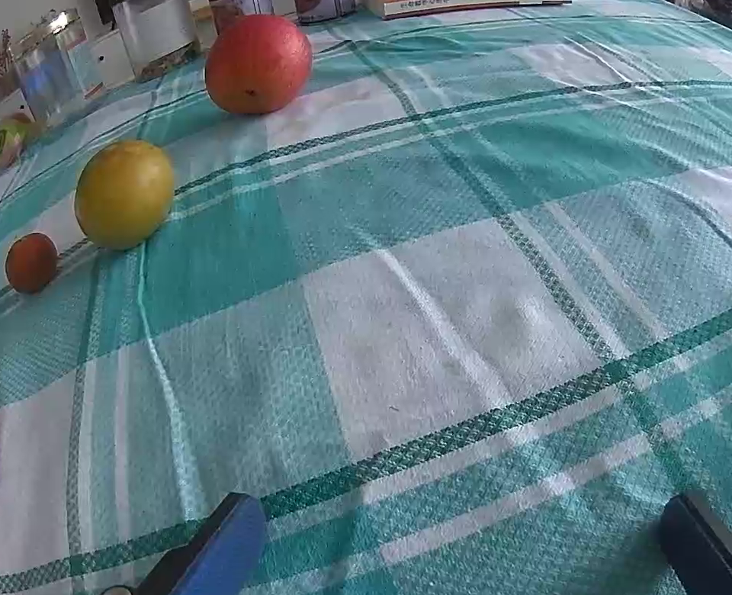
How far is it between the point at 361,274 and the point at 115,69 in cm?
47.9

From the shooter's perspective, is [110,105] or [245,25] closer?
[245,25]

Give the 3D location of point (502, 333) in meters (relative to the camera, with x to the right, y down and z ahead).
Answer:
(0.040, 0.011, 0.135)

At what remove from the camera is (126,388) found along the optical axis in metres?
0.15

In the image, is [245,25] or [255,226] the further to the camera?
[245,25]

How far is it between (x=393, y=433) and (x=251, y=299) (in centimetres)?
7.5

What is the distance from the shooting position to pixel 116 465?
129 mm

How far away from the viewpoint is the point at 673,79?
25.0 centimetres

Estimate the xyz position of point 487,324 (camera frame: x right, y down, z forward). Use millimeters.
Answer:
(37, 8, 138)

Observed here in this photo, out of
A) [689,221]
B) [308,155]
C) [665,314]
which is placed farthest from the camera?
[308,155]

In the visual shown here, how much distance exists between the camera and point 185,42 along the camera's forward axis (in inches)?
16.80

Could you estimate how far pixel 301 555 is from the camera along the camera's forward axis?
0.334ft

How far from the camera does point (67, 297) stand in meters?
0.20

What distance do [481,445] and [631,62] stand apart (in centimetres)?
30.9

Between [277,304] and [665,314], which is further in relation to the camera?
[277,304]

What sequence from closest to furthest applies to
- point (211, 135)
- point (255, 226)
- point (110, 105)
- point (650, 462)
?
point (650, 462) < point (255, 226) < point (211, 135) < point (110, 105)

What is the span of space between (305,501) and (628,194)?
0.17 meters

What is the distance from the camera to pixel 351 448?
0.12 m

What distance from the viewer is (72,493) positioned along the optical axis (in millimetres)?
125

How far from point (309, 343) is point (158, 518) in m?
0.07

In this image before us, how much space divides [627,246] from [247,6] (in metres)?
0.43

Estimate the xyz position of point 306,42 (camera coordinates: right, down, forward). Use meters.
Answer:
(-0.043, -0.156, 0.257)

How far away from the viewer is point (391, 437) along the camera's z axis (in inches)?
4.69
